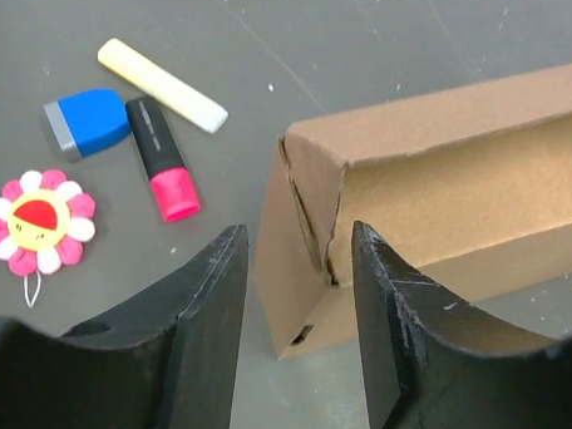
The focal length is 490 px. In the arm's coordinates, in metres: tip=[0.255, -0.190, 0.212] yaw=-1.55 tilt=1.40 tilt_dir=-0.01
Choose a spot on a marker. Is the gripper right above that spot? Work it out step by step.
Marker: pixel (169, 181)
Going straight down, the gripper lands at: (256, 352)
Gap right in the image ≈ -0.068 m
Gap up in the image ≈ 0.109 m
Image right, in the arm's axes = (cos(yaw), sin(yaw)) = (cos(-1.55), sin(-1.55)) = (0.021, -1.000)
Image up, in the arm's axes = (-sin(yaw), cos(yaw)) = (1.000, 0.021)
Move = gap right × image right + gap up × image up = -0.068 × (0.021, -1.000) + 0.109 × (1.000, 0.021) = (0.108, 0.070) m
Target = tip + move = (0.255, -0.190) + (0.108, 0.070) = (0.363, -0.120) m
Length of the move = √(0.108² + 0.070²) = 0.129 m
Lined up (within 0.02 m)? 0.129 ≥ 0.02, so no
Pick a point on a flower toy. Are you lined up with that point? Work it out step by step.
Flower toy: pixel (39, 228)
Going straight down, the gripper lands at: (256, 352)
Gap right in the image ≈ -0.147 m
Gap up in the image ≈ 0.068 m
Image right, in the arm's axes = (cos(yaw), sin(yaw)) = (cos(-1.55), sin(-1.55)) = (0.021, -1.000)
Image up, in the arm's axes = (-sin(yaw), cos(yaw)) = (1.000, 0.021)
Move = gap right × image right + gap up × image up = -0.147 × (0.021, -1.000) + 0.068 × (1.000, 0.021) = (0.065, 0.148) m
Target = tip + move = (0.255, -0.190) + (0.065, 0.148) = (0.320, -0.042) m
Length of the move = √(0.065² + 0.148²) = 0.162 m
Lined up (within 0.02 m)? 0.162 ≥ 0.02, so no
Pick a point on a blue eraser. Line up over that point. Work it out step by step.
Blue eraser: pixel (89, 122)
Going straight down, the gripper lands at: (256, 352)
Gap right in the image ≈ -0.130 m
Gap up in the image ≈ 0.151 m
Image right, in the arm's axes = (cos(yaw), sin(yaw)) = (cos(-1.55), sin(-1.55)) = (0.021, -1.000)
Image up, in the arm's axes = (-sin(yaw), cos(yaw)) = (1.000, 0.021)
Move = gap right × image right + gap up × image up = -0.130 × (0.021, -1.000) + 0.151 × (1.000, 0.021) = (0.148, 0.133) m
Target = tip + move = (0.255, -0.190) + (0.148, 0.133) = (0.403, -0.057) m
Length of the move = √(0.148² + 0.133²) = 0.199 m
Lined up already (within 0.02 m)? 0.199 ≥ 0.02, so no
